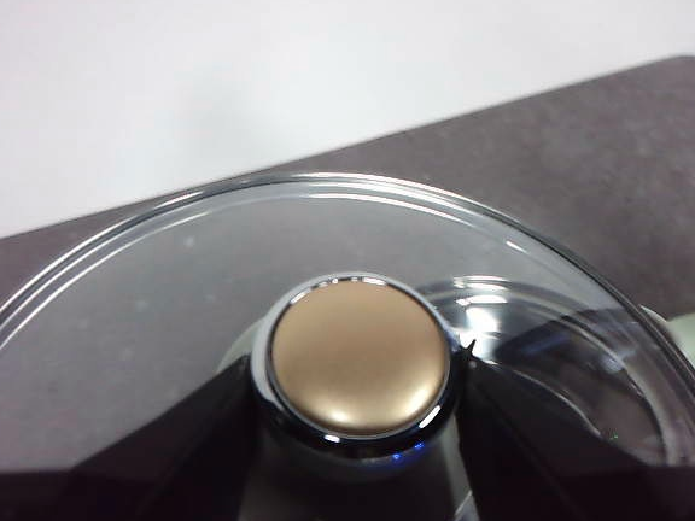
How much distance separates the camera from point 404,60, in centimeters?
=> about 77.2 cm
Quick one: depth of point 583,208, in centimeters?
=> about 66.8 cm
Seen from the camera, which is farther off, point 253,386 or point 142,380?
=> point 142,380
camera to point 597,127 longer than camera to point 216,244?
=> yes
